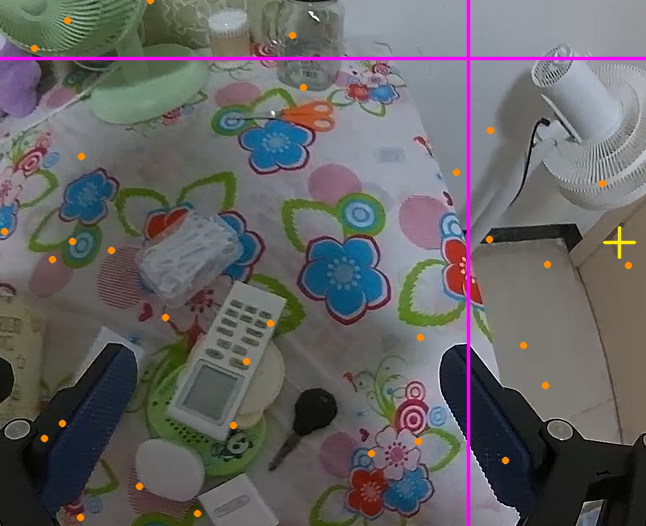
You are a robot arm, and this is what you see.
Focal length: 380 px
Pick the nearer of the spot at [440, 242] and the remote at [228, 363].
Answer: The remote at [228, 363]
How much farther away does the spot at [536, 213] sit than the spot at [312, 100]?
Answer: 674 millimeters
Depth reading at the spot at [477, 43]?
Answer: 554 millimeters
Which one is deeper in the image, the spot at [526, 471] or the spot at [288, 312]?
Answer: The spot at [288, 312]
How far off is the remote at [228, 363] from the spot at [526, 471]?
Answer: 223 millimeters
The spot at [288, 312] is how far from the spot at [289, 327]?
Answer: 14 millimeters
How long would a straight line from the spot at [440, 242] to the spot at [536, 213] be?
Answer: 976 millimeters
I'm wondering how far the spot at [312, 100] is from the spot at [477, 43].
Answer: 356 millimeters
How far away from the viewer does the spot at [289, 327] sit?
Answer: 312 millimeters
